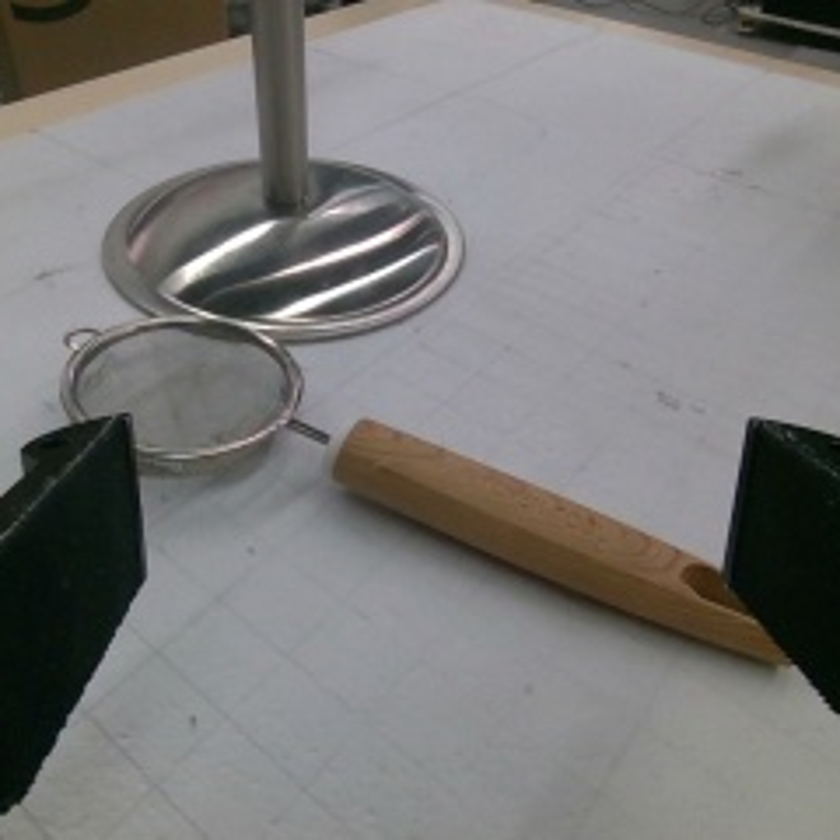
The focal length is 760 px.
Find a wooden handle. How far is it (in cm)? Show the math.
Pixel: (526, 526)
Edges: (553, 579), (583, 508)
Apparent size = √((583 - 553)² + (579 - 508)²) = 77 px
Real size ≈ 1.9 cm
Depth = focal length · real size / apparent size = 760 · 1.9 / 77 = 18.8 cm
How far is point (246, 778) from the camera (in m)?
0.156
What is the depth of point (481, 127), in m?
0.423
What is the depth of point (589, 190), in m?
0.369
